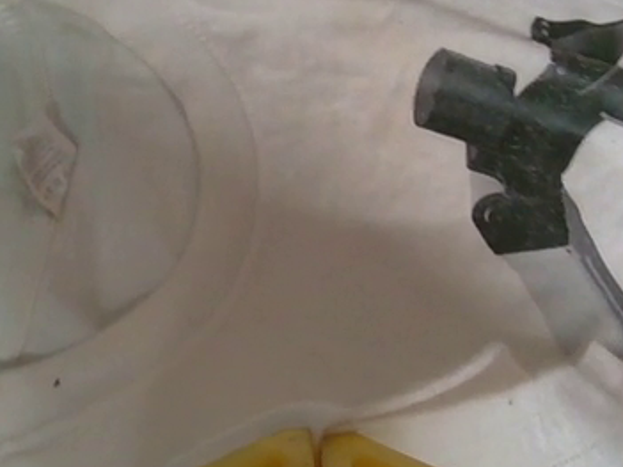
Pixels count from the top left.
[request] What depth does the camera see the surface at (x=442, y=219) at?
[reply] Approximately 27.8 centimeters.
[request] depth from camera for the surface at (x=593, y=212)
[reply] Around 29.0 centimeters.
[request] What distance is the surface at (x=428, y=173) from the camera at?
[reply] Its depth is about 28.2 centimeters.
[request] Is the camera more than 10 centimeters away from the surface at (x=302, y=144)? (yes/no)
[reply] Yes
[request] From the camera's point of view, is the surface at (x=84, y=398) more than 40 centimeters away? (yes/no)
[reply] No
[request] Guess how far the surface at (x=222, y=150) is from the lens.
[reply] The camera is 26.9 centimeters from the surface at (x=222, y=150).
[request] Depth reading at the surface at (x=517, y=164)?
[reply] The surface at (x=517, y=164) sits about 28.9 centimeters away.
